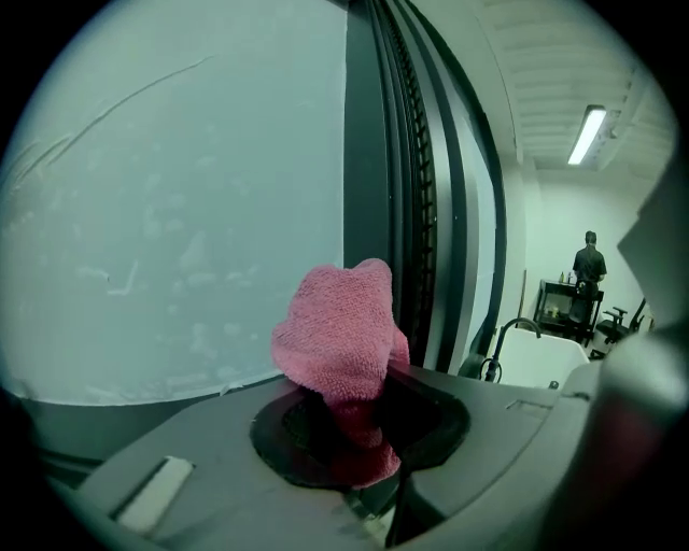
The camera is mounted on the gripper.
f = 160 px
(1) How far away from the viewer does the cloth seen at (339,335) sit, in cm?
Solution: 6.6
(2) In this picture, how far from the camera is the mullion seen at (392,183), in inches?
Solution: 4.4
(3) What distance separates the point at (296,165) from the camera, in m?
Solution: 0.116
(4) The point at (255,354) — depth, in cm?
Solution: 11.6
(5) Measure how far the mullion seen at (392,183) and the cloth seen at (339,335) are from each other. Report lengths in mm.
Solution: 113
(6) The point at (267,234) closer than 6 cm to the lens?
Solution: No.
